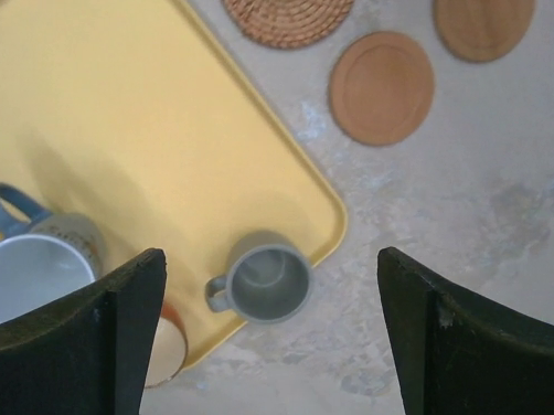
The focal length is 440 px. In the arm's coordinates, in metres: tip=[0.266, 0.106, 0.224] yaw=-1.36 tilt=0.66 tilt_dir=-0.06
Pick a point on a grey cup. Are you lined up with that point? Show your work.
Grey cup: pixel (265, 285)
Spot straight below the gripper: (219, 162)
Offset right in the image ~ 0.033 m
Offset up in the image ~ -0.106 m
Image right, in the arm's axes = (cos(yaw), sin(yaw)) = (cos(-1.36), sin(-1.36)) = (0.209, -0.978)
Image up, in the arm's axes = (-sin(yaw), cos(yaw)) = (0.978, 0.209)
Move = offset right * image right + offset up * image up = 0.033 * (0.209, -0.978) + (-0.106) * (0.978, 0.209) = (-0.097, -0.054) m
Goal = tip + move = (0.266, 0.106) + (-0.097, -0.054) = (0.169, 0.052) m
Length of the move = sqrt((-0.097)**2 + (-0.054)**2) = 0.111 m
Lined up (within 0.02 m)? 0.111 >= 0.02, so no
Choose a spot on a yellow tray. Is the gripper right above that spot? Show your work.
Yellow tray: pixel (80, 87)
Spot straight below the gripper: (219, 162)
Offset right in the image ~ -0.100 m
Offset up in the image ~ 0.059 m
Image right, in the arm's axes = (cos(yaw), sin(yaw)) = (cos(-1.36), sin(-1.36)) = (0.209, -0.978)
Image up, in the arm's axes = (-sin(yaw), cos(yaw)) = (0.978, 0.209)
Move = offset right * image right + offset up * image up = -0.100 * (0.209, -0.978) + 0.059 * (0.978, 0.209) = (0.037, 0.110) m
Goal = tip + move = (0.266, 0.106) + (0.037, 0.110) = (0.303, 0.216) m
Length of the move = sqrt(0.037**2 + 0.110**2) = 0.116 m
Lined up (within 0.02 m)? 0.116 >= 0.02, so no
